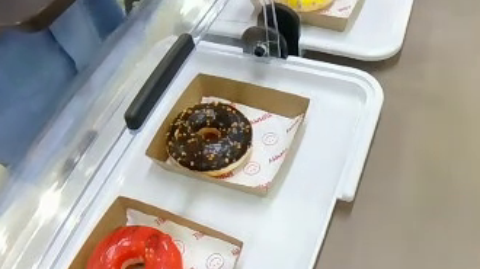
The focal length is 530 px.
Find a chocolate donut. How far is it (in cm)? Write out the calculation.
Position in the image: (210, 140)
Edge pixels: (168, 138), (252, 138)
Span in the image = 252 − 168 = 84 px
Actual span ≈ 9.0 cm
Depth = focal length × actual span / span in the image = 530 × 9.0 / 84 = 56.8 cm
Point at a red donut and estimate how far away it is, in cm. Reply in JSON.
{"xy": [136, 266], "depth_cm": 45.6}
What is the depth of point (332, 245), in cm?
50.4
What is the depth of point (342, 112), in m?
0.595
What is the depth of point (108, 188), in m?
0.538
